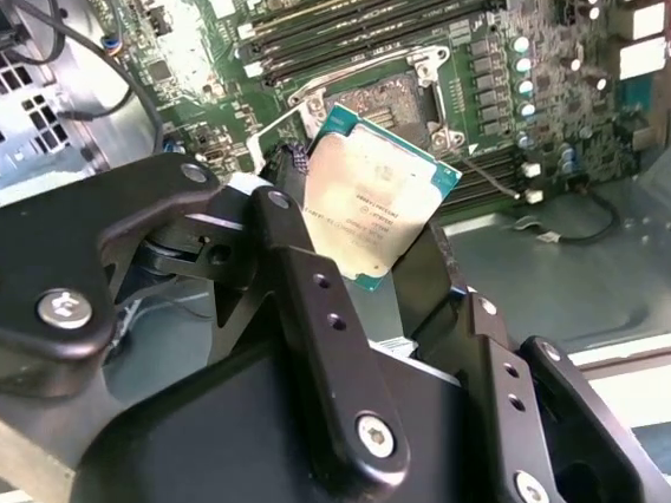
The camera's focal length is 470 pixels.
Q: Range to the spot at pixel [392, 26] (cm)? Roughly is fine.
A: around 27 centimetres
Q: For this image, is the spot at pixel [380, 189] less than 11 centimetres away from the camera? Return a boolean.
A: false
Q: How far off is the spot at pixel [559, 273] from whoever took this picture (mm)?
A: around 275 millimetres
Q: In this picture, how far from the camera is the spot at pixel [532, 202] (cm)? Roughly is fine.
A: around 32 centimetres
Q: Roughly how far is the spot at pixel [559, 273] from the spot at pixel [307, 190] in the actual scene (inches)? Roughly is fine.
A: around 8 inches
